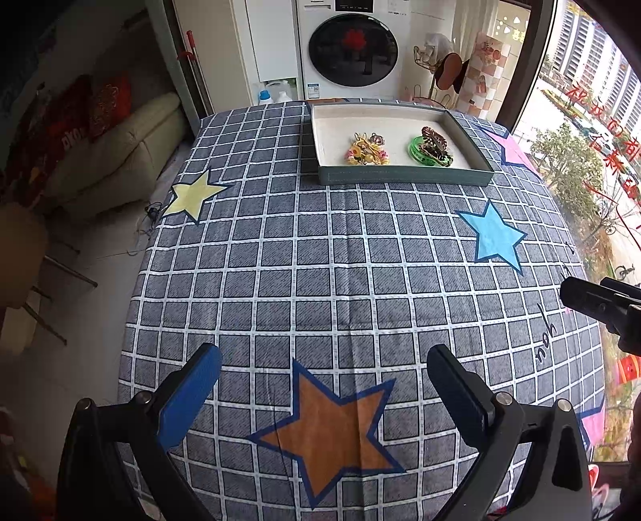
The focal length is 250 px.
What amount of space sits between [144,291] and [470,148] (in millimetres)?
592

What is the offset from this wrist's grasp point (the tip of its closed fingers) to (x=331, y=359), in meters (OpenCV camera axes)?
(0.008, 0.052, 0.110)

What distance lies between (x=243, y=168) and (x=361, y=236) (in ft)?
0.758

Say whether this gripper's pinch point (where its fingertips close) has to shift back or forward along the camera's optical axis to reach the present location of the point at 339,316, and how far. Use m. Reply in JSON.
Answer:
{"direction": "forward", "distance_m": 0.128}

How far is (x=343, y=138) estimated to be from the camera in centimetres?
39.1

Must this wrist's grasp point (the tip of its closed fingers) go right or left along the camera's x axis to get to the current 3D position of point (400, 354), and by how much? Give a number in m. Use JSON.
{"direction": "right", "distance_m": 0.080}

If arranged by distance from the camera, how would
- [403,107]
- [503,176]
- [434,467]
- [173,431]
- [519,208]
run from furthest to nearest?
[403,107]
[503,176]
[519,208]
[434,467]
[173,431]

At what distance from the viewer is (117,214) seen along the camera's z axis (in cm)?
108.5

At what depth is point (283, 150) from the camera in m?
0.386

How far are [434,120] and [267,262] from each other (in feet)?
1.535

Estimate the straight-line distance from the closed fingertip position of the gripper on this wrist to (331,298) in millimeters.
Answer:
137

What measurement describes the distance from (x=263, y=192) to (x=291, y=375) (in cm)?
25.2

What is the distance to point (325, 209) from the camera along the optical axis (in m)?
0.322

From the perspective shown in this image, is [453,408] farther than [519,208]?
No

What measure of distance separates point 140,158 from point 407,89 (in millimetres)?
1538

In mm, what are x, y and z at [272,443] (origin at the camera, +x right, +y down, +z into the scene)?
(-51, 171, 203)

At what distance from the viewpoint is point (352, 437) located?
204mm

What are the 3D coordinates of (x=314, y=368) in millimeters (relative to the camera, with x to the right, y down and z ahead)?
(-8, 95, 237)

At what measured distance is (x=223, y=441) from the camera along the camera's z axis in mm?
202

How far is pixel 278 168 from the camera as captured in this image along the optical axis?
0.364m

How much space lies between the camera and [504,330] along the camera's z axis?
239 millimetres

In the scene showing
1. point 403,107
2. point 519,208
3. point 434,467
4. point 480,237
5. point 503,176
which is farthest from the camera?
point 403,107

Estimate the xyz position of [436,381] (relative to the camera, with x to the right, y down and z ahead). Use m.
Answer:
(0.052, 0.049, 0.098)

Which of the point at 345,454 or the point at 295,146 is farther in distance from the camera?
the point at 295,146

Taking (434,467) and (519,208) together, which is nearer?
(434,467)

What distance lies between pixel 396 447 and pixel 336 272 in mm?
204

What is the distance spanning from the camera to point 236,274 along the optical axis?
0.285 m
